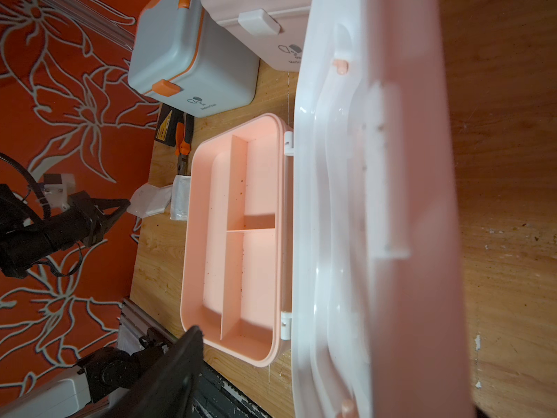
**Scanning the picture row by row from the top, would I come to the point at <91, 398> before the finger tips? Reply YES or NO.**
NO

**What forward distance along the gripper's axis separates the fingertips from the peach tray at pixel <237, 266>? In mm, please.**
Approx. 144 millimeters

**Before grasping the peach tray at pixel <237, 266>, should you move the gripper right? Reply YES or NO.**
NO

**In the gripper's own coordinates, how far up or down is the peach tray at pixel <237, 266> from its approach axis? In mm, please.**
89 millimeters down

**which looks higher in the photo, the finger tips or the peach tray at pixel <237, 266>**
The peach tray at pixel <237, 266>

